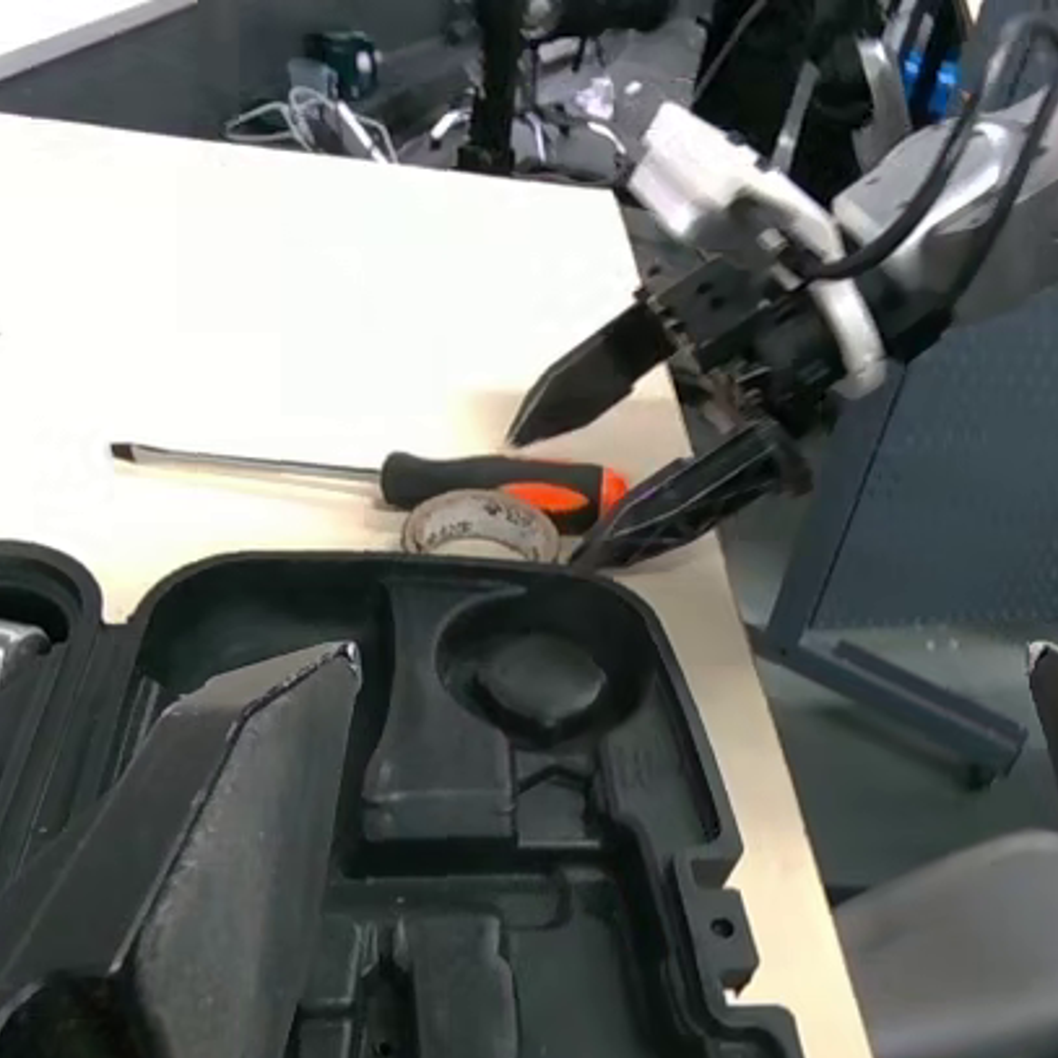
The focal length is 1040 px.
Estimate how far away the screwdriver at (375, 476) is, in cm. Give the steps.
Physical size ≈ 17.9 cm
Opposite edges: (113, 447), (617, 503)
Apparent size = √((617 − 113)² + (503 − 447)²) = 507 px
Distance = focal length × physical size ÷ apparent size = 1040 × 17.9 ÷ 507 = 36.7 cm
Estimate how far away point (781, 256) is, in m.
0.313
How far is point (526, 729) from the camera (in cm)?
26.8
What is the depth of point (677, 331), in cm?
33.5
